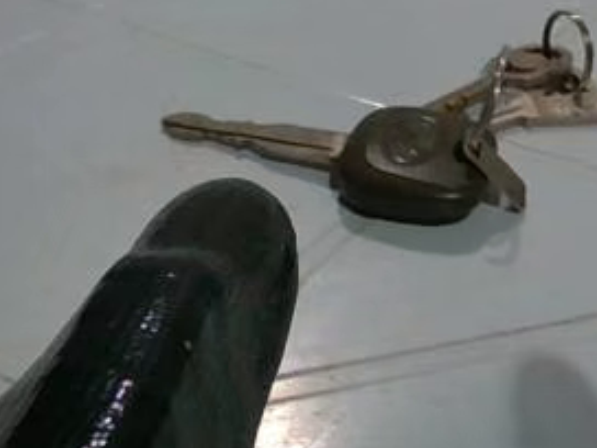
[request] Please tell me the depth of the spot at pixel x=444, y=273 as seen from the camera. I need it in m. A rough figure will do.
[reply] Seen from the camera, the spot at pixel x=444, y=273 lies at a depth of 0.18 metres.
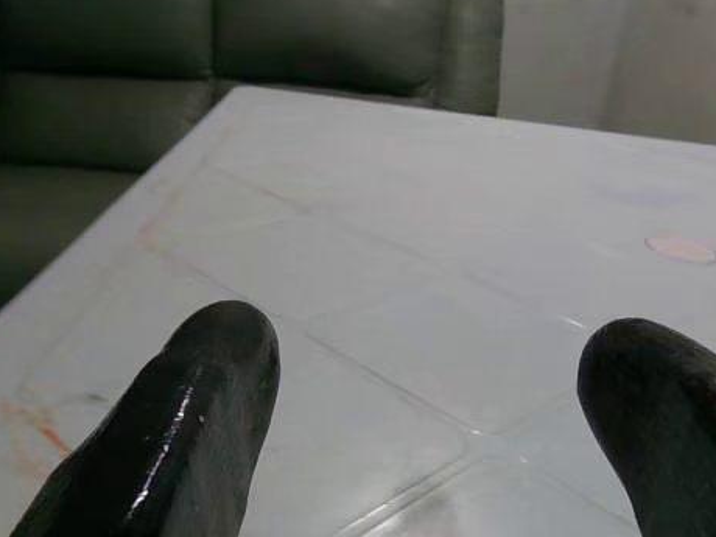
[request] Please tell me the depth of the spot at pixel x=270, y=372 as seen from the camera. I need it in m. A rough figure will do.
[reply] Seen from the camera, the spot at pixel x=270, y=372 lies at a depth of 0.10 metres.
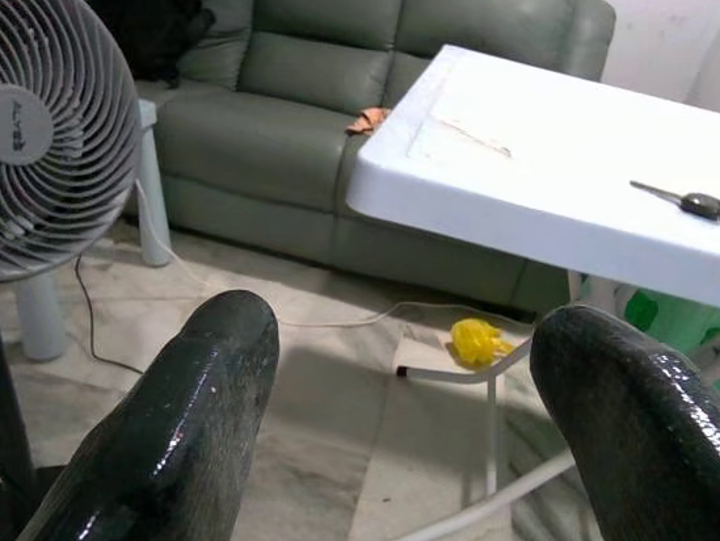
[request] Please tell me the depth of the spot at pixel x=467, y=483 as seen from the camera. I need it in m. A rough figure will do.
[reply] Seen from the camera, the spot at pixel x=467, y=483 lies at a depth of 1.04 metres.
